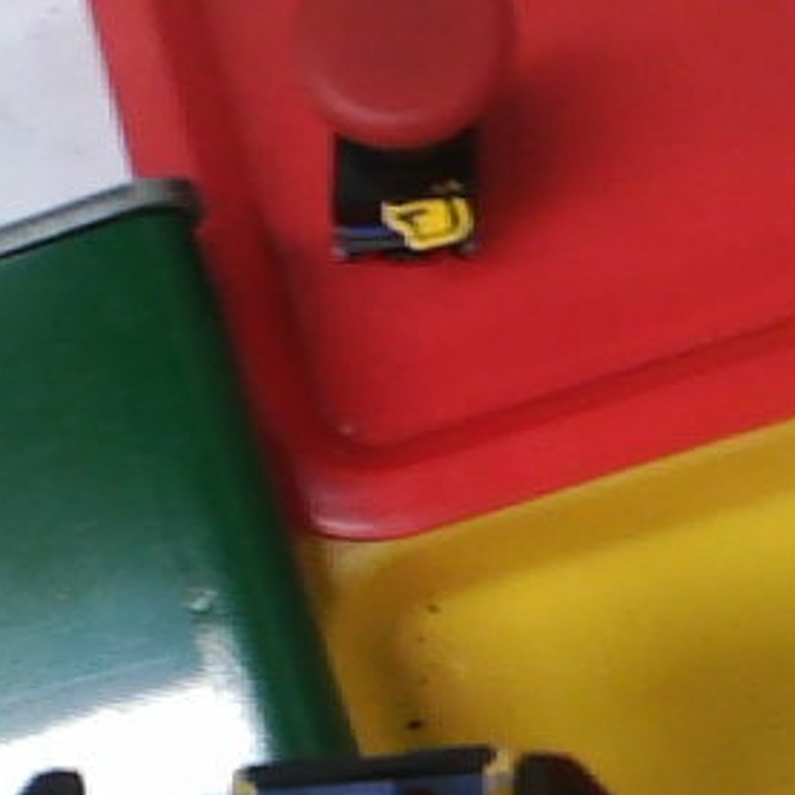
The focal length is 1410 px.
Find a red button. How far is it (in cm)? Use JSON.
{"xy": [403, 18], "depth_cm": 24.1}
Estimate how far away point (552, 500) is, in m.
0.27
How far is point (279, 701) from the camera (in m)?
0.23
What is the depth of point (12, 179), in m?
0.33
